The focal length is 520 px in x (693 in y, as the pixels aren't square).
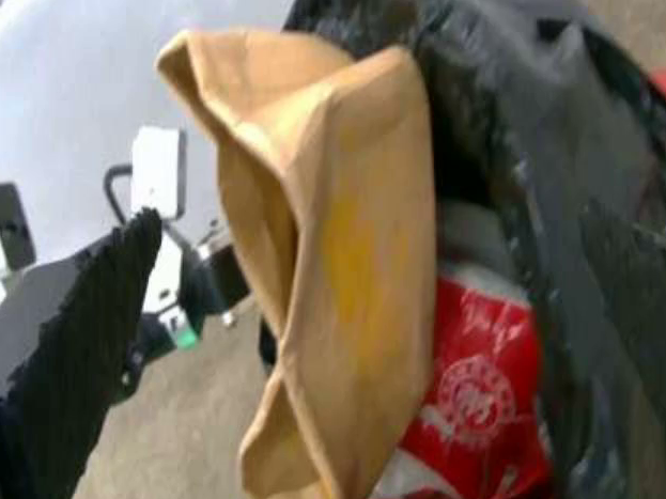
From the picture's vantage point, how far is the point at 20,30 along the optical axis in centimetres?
54.4

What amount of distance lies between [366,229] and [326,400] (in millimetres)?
54

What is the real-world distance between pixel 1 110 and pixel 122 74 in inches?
5.49

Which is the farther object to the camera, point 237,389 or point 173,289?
point 237,389

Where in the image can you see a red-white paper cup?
[470,377]

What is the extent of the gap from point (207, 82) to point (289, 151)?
0.127 ft

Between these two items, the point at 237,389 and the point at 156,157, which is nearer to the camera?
the point at 156,157

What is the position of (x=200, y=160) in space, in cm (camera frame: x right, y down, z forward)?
(-18.8, -9.5, 74.1)

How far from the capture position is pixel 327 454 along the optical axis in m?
0.214

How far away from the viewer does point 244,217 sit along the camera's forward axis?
23.4cm

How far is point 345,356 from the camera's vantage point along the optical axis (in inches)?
8.25

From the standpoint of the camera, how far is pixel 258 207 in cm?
23.6

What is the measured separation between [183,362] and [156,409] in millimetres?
80

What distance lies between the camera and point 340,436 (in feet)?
0.713

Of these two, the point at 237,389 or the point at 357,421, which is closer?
the point at 357,421

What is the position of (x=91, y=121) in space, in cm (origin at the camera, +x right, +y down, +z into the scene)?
(-29.9, -12.0, 64.3)

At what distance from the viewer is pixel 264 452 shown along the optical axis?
25.6cm

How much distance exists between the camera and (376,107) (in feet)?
0.616
